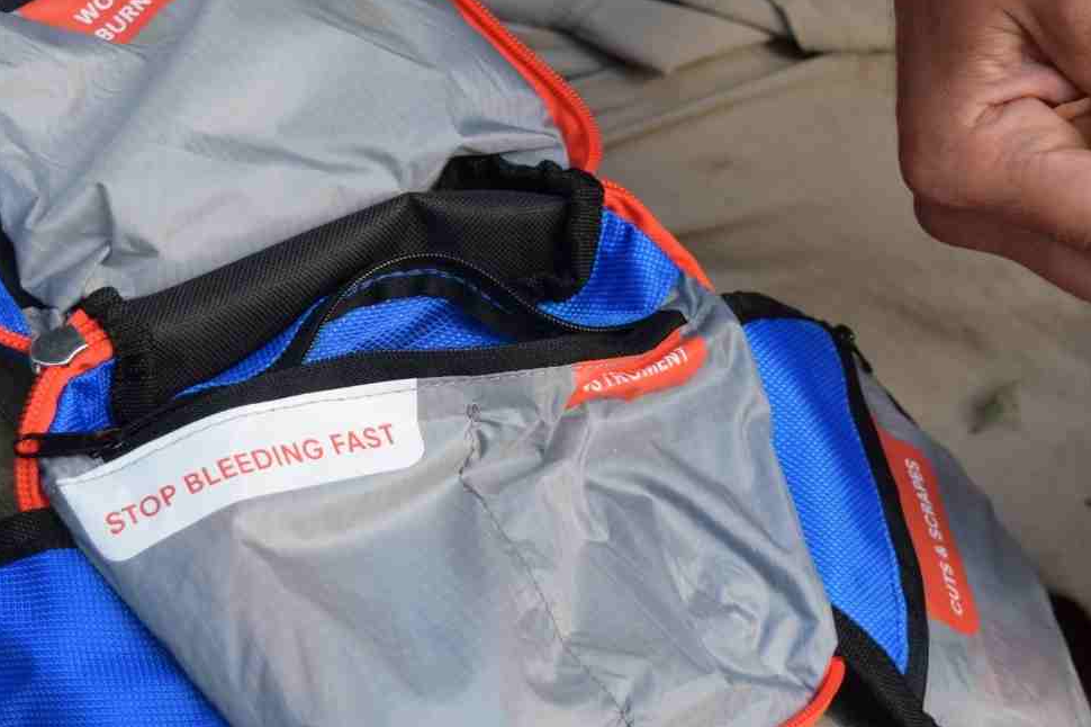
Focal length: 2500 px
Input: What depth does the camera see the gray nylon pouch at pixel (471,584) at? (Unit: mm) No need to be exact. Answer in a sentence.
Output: From the lens, the gray nylon pouch at pixel (471,584) is about 626mm away.
